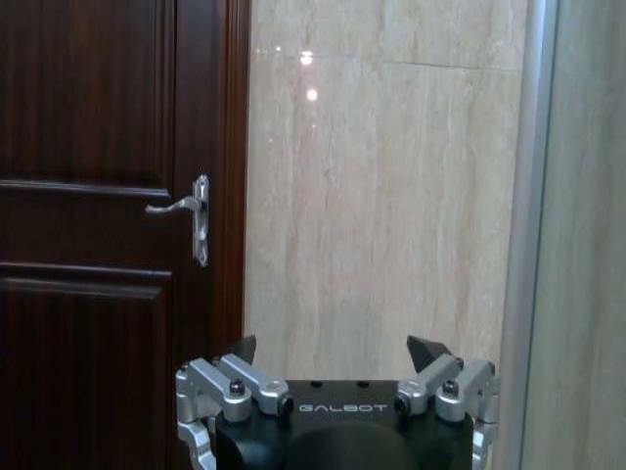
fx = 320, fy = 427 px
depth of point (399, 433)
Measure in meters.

Approx. 0.120 meters.

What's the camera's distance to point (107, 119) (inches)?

Approx. 27.6 inches.

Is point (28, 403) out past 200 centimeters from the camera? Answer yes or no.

No.

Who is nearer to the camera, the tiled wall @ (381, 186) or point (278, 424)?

Point (278, 424).

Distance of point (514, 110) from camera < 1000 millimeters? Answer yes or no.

Yes.

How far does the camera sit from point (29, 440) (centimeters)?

Approx. 74.6 centimeters.

